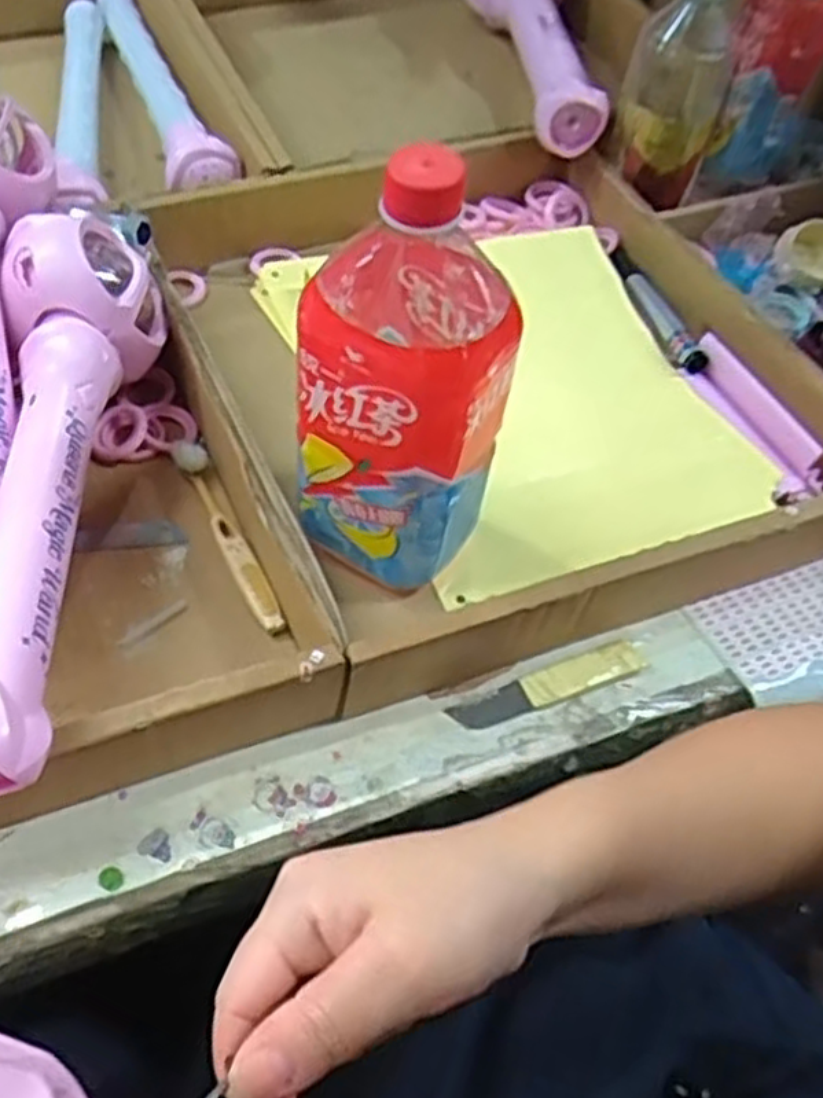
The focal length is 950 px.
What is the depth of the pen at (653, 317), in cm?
64.5
